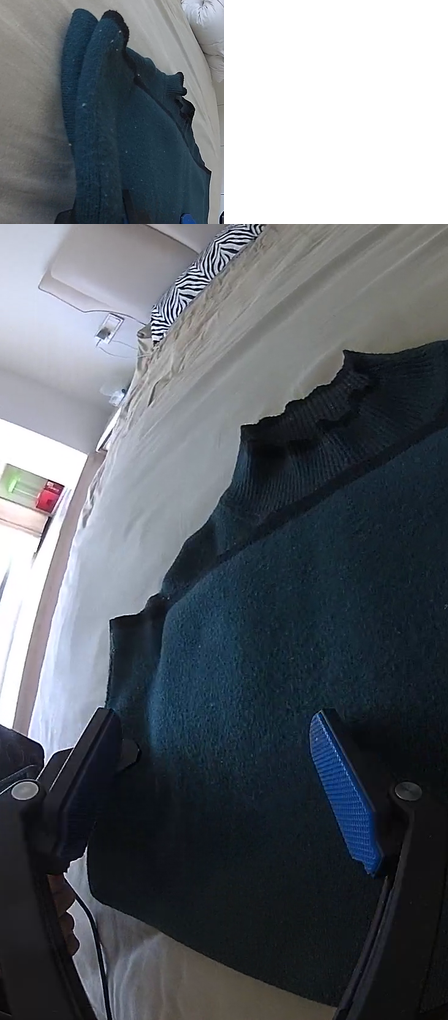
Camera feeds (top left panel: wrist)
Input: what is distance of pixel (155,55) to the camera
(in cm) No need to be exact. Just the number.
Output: 29
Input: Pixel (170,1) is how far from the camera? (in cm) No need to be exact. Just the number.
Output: 72
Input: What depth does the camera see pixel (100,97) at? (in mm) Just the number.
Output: 111
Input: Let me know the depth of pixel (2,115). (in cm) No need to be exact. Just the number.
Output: 7
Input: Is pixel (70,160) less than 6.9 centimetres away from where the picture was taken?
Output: no
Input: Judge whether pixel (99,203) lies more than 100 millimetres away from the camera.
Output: no
